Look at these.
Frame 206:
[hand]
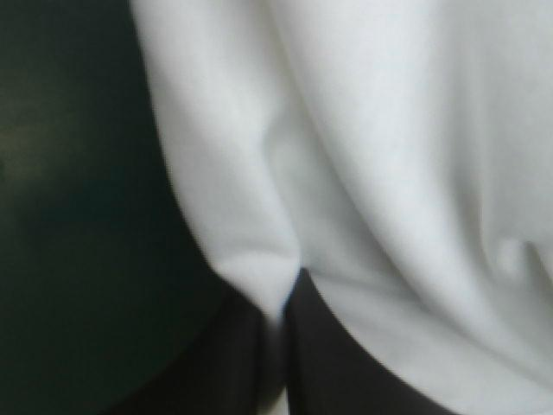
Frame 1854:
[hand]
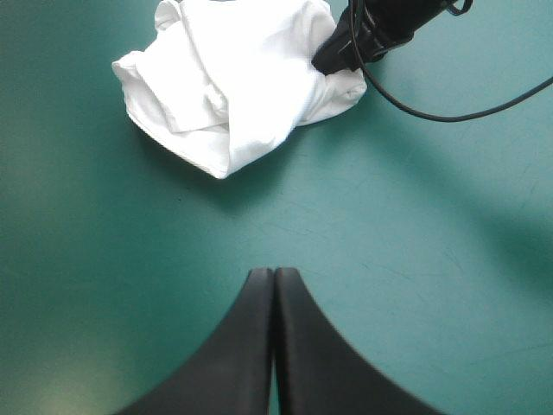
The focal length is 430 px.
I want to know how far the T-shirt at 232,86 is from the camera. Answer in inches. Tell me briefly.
It's 14.2 in away.

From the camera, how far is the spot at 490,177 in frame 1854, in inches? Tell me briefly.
Somewhere near 16.2 in.

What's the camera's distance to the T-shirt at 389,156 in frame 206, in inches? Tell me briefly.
Depth: 4.0 in.

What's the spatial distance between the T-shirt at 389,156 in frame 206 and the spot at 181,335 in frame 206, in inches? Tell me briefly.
Roughly 2.9 in in a straight line.

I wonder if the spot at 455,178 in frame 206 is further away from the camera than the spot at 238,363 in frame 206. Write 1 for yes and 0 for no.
1

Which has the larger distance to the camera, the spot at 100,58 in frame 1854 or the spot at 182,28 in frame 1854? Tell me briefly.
My answer is the spot at 100,58 in frame 1854.

